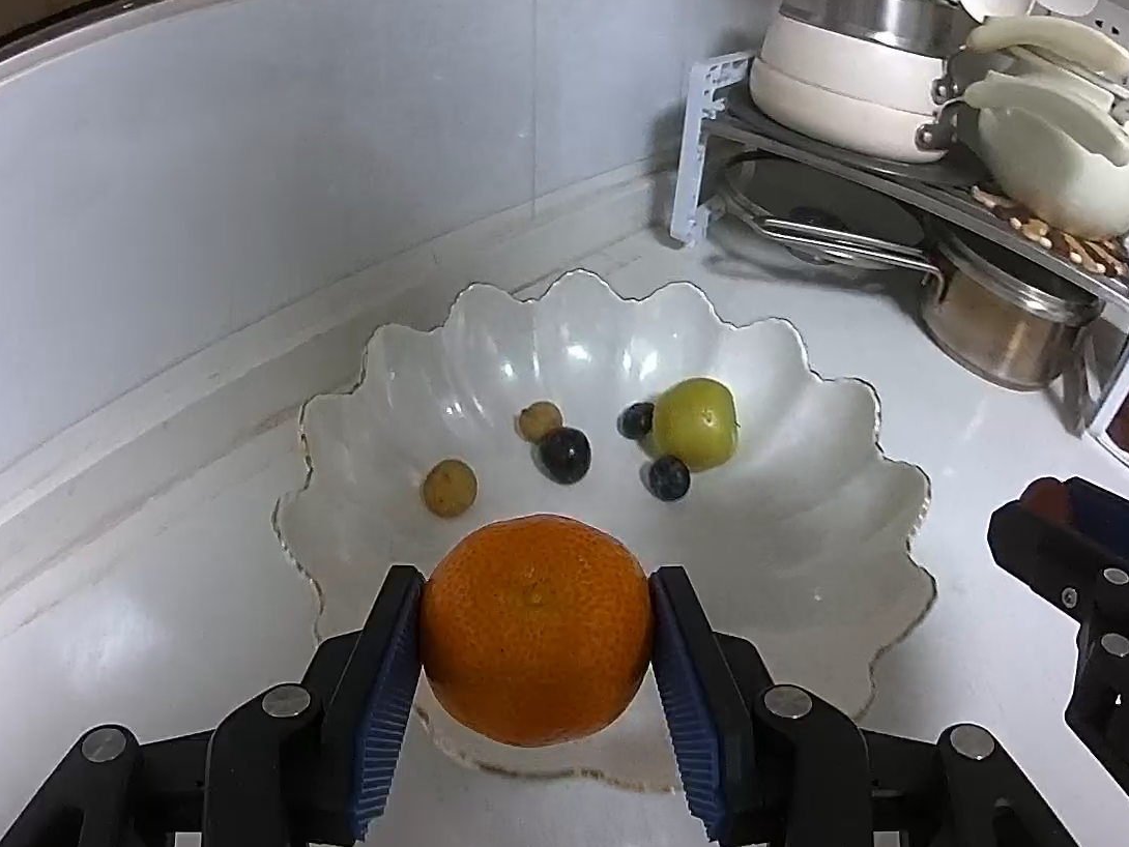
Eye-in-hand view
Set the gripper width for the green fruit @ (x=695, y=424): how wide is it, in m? Best guess: 0.044m.
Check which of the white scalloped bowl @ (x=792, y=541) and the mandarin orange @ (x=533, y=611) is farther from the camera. The white scalloped bowl is more distant.
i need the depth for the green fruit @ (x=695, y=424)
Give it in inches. 12.3in, roughly.
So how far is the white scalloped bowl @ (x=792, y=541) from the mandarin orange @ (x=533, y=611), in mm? Best guess: 235mm.
